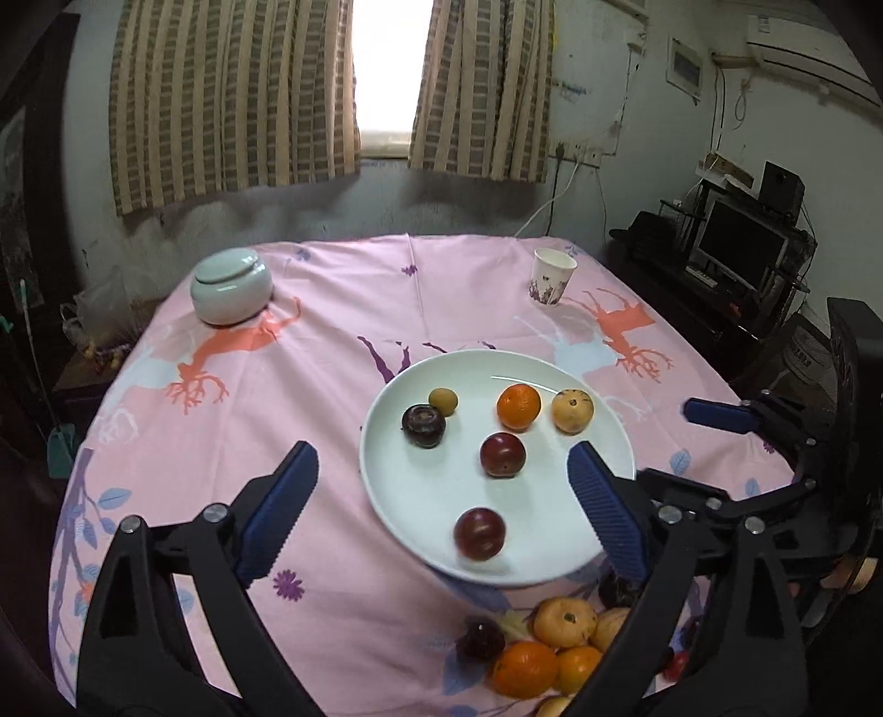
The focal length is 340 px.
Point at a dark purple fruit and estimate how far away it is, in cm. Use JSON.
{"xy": [424, 425], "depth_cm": 30.3}
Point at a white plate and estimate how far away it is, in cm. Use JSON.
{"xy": [436, 497], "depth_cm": 26.9}
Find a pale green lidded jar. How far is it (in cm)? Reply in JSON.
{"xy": [232, 287], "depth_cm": 41.2}
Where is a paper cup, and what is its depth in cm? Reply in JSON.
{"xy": [552, 276], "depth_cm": 49.6}
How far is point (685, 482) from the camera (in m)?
0.123
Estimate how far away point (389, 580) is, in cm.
21.2
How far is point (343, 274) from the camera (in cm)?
56.0
